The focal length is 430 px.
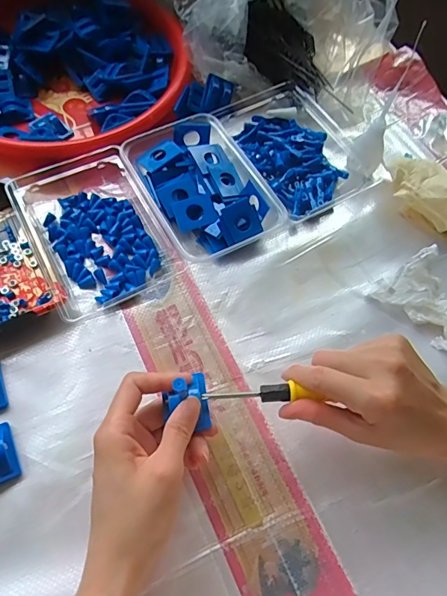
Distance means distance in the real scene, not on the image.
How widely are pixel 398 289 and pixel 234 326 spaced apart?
0.161 metres

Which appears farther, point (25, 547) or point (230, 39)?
point (230, 39)

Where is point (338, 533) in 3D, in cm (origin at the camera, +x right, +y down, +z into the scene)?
(8.8, 18.0, 32.6)

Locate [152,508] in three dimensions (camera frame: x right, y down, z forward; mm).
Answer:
(-43, 129, 261)

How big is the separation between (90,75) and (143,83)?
67 millimetres

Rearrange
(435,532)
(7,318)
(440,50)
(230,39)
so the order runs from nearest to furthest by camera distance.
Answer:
(435,532) → (7,318) → (230,39) → (440,50)

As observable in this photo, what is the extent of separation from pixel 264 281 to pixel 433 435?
0.197 meters

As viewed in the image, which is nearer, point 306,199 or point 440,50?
point 306,199

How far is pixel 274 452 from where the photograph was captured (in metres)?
0.349

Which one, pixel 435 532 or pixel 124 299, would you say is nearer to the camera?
pixel 435 532

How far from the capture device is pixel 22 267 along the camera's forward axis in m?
0.416

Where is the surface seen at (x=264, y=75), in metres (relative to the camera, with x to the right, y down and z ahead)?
(0.050, -0.275, 0.527)

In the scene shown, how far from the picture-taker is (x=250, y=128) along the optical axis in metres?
0.497

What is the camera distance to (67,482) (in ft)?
1.088

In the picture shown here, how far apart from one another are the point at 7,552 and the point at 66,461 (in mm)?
70

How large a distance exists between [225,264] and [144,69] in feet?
0.919

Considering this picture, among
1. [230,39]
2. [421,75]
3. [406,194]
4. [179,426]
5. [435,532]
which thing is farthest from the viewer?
[421,75]

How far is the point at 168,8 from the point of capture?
0.545 meters

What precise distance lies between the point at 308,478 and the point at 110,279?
0.252 metres

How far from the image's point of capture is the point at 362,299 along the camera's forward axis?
1.371ft

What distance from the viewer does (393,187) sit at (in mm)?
457

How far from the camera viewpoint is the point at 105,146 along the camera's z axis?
0.461 m

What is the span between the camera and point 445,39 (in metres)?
1.237
